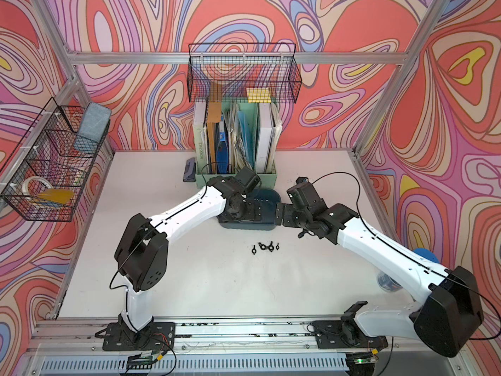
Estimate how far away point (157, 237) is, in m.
0.500
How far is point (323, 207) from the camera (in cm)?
63.5
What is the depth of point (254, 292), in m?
0.835
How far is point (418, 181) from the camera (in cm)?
88.4
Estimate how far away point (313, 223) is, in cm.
60.0
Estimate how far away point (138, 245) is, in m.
0.465
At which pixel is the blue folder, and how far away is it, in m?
(222, 150), 0.978 m
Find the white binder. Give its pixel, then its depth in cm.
(265, 126), 93.8 cm
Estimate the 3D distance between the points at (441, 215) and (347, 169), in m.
0.416
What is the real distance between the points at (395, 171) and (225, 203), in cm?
77.9
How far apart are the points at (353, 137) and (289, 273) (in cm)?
73.5
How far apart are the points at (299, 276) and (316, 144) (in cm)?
65.5
